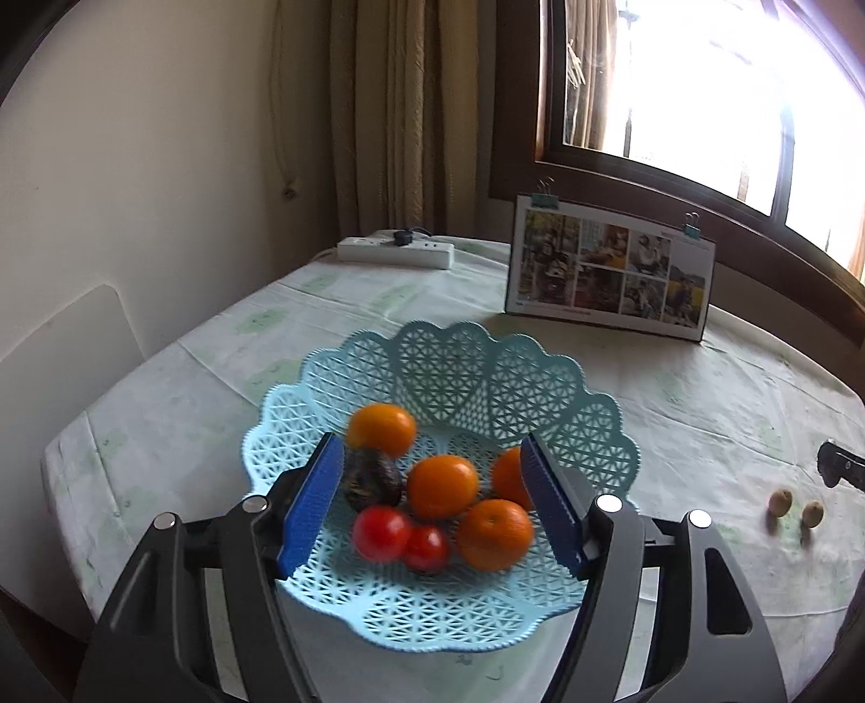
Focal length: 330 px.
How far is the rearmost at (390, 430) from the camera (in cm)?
20.6
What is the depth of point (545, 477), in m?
0.087
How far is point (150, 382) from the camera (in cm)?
26.5
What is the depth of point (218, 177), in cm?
52.3
